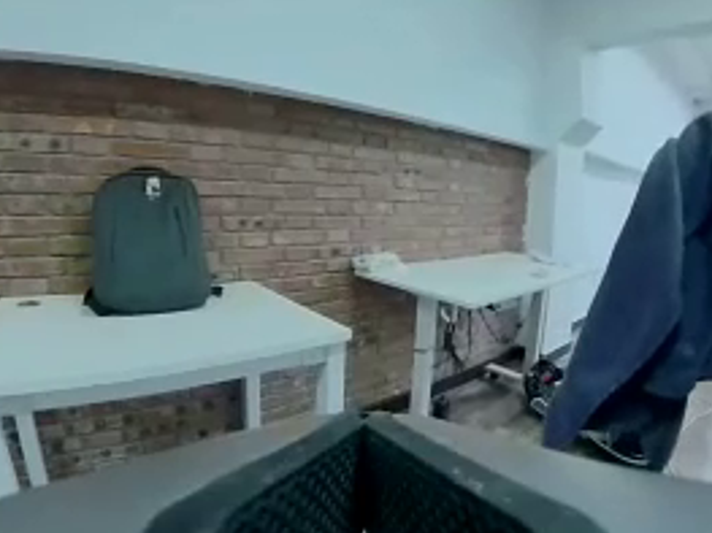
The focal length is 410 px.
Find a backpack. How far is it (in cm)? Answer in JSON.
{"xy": [150, 244], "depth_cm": 97.3}
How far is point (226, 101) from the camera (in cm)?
131.4
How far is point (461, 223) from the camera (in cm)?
210.3
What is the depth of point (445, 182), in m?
2.01
